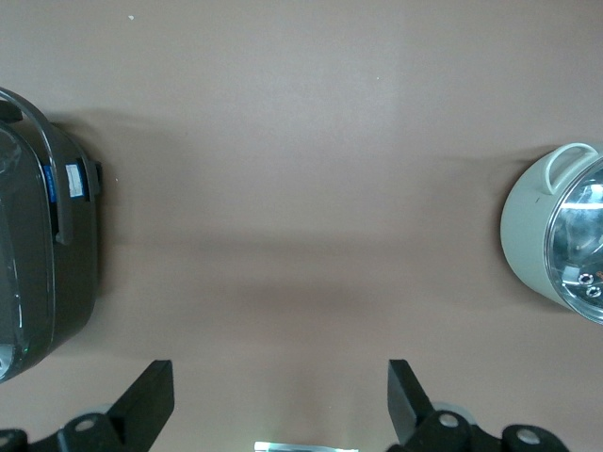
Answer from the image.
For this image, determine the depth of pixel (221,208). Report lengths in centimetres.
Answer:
The camera is 58 cm from pixel (221,208).
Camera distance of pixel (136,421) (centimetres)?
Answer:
Approximately 12 cm.
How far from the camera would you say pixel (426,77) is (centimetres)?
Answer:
Roughly 54 cm from the viewpoint.
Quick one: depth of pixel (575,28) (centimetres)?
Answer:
It's about 53 cm away.
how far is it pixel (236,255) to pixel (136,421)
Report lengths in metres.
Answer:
~0.48 m
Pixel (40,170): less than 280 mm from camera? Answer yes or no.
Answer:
no
